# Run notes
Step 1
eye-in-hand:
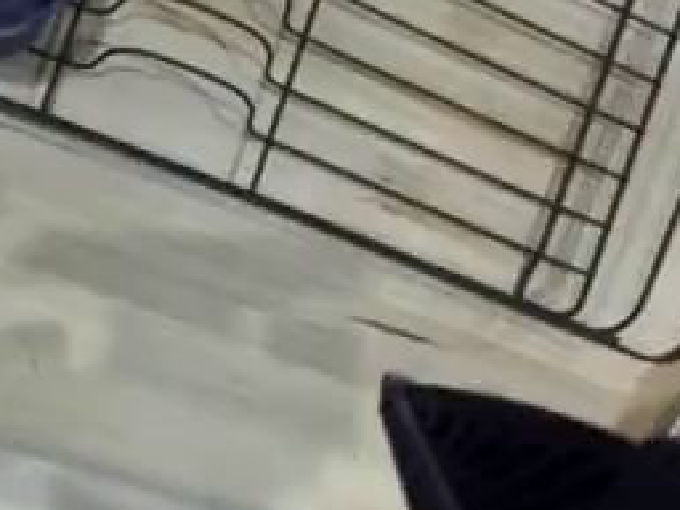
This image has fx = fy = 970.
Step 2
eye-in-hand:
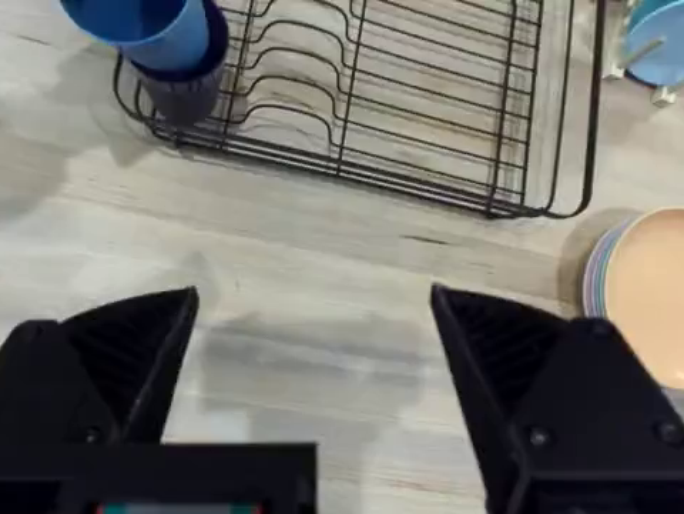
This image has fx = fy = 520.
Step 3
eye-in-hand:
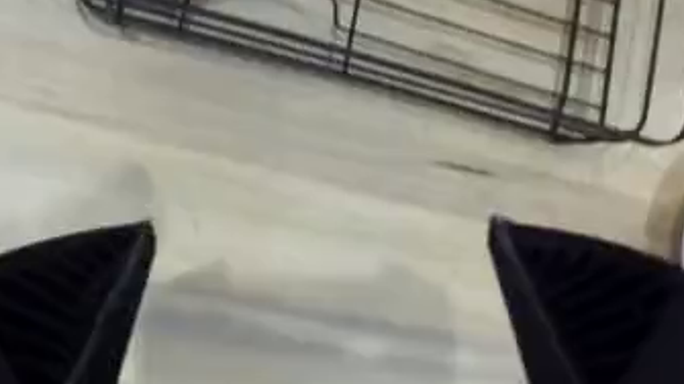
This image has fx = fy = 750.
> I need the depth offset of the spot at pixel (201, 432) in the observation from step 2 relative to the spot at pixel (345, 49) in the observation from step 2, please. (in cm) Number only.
-7.9
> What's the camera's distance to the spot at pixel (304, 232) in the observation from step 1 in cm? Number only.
51.3
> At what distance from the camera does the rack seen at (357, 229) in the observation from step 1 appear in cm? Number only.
52.2
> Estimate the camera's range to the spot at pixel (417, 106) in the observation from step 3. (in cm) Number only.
52.0
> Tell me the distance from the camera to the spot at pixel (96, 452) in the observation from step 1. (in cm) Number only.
47.4
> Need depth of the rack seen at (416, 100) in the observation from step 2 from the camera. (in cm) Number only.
53.7
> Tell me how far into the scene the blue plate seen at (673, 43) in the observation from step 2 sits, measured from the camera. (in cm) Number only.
55.4
